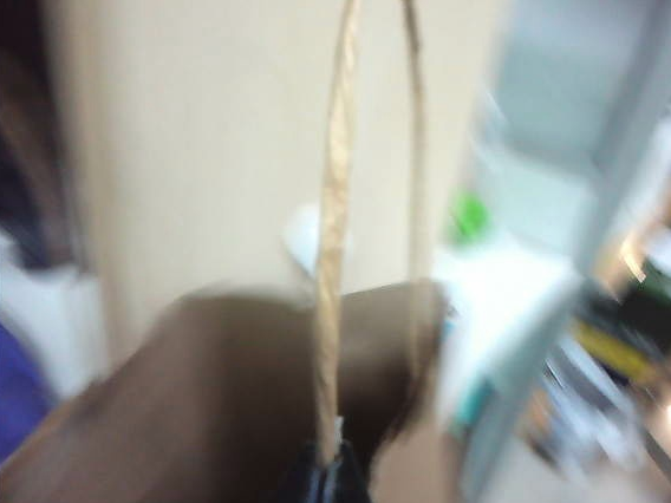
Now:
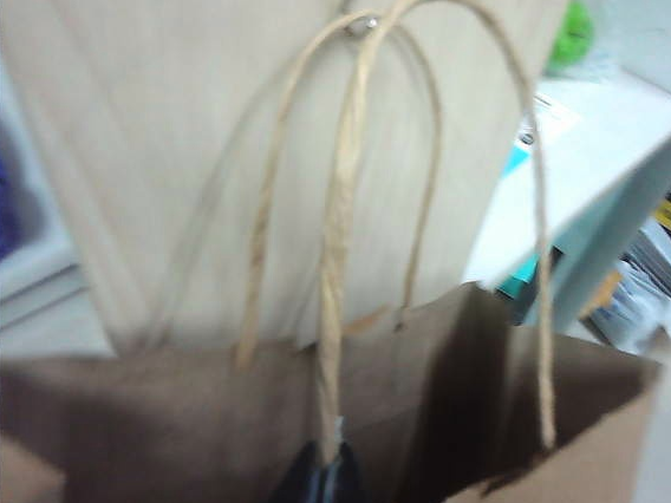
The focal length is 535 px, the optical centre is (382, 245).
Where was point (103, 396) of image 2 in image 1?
out of view
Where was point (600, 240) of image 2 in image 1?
[519, 367]
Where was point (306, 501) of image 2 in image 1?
on the gripper
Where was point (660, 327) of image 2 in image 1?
[594, 439]
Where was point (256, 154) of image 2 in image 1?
hidden
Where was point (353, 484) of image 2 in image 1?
on the gripper
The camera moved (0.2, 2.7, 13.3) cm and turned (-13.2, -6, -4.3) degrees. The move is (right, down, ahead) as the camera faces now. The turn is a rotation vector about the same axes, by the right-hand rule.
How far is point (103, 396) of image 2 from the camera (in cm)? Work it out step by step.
Same point in image 1: out of view, so can't triangulate
Depth by eye ~ 19.2 cm
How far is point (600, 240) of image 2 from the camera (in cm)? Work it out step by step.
Same point in image 1: (519, 367)
Lens distortion: small
Without the rotation = (519, 367) rotated by (13.2, 6, 4.3) degrees = (571, 256)
Shift in x = 571 - 600 = -29 px
Pixels from centre = 571 - 382 = 189 px
Depth = (focal length * move right - pixels from centre * move ahead) / shift = (535 * 0.2 - 189 * 13.3) / (-29) = (107 - 2513.7) / (-29) = -2406.7 / (-29) = 83.0 cm
